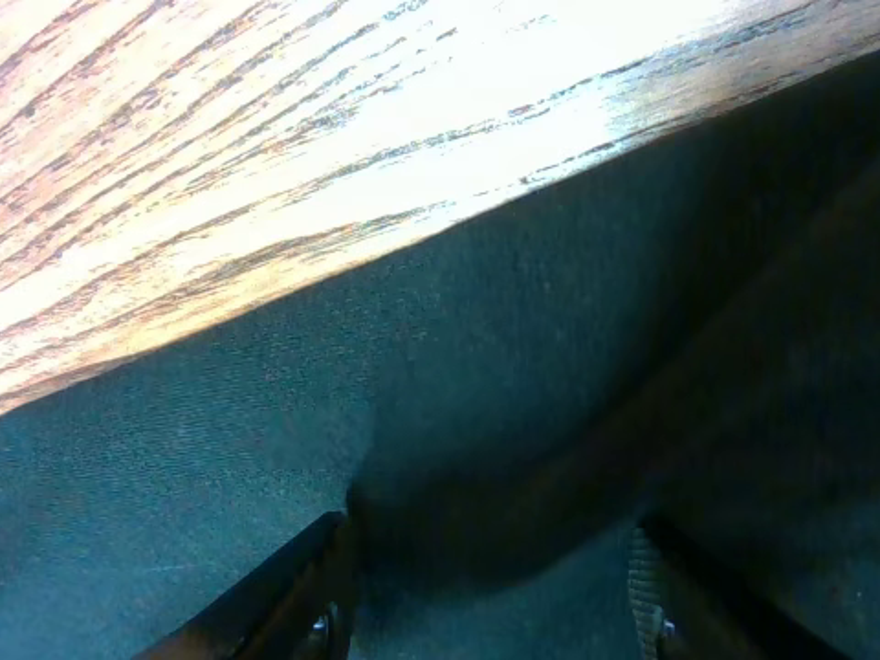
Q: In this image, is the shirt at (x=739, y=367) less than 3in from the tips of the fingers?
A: yes
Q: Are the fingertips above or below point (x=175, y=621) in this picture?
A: above
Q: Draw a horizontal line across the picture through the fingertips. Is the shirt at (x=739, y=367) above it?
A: yes
